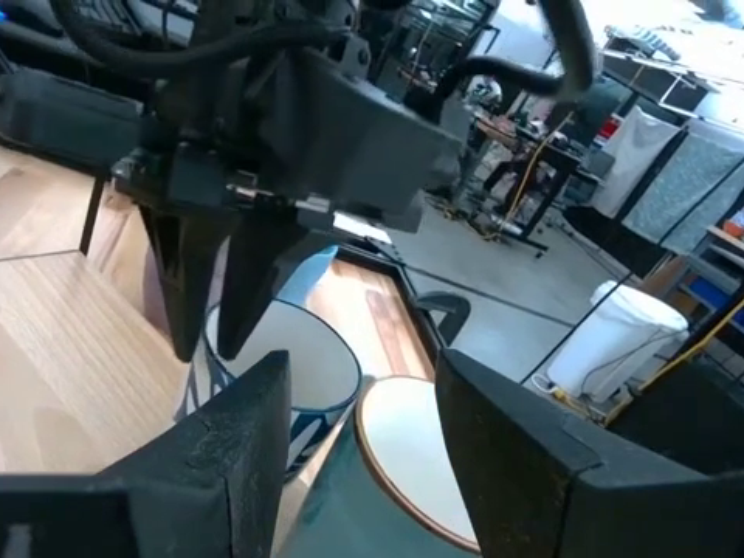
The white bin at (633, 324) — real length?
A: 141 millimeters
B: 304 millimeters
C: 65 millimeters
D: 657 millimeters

D

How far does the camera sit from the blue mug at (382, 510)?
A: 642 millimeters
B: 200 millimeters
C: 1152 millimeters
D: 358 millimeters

B

